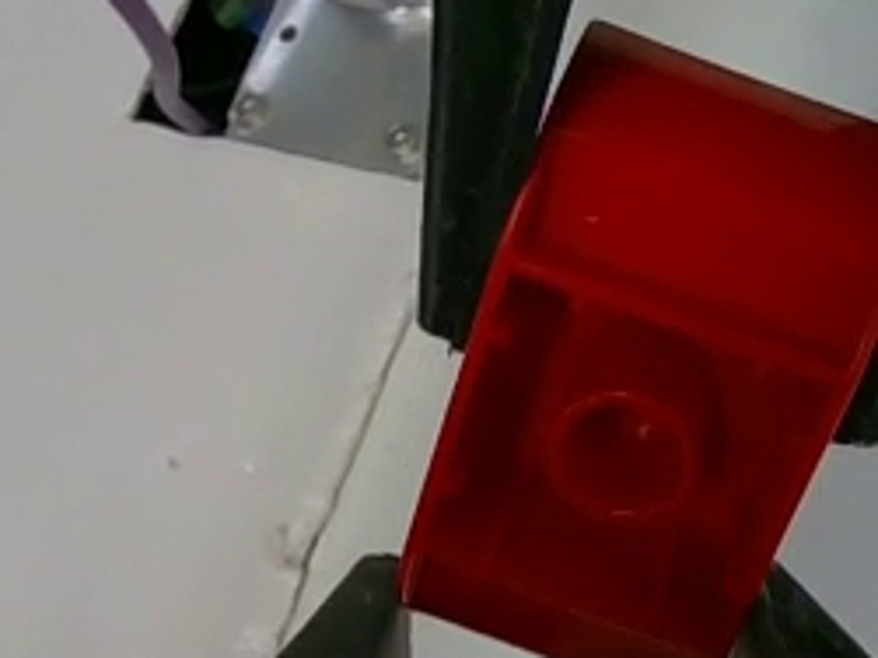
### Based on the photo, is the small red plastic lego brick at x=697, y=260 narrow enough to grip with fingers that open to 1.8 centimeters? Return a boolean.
false

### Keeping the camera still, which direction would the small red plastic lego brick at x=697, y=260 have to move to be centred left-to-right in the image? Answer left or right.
left

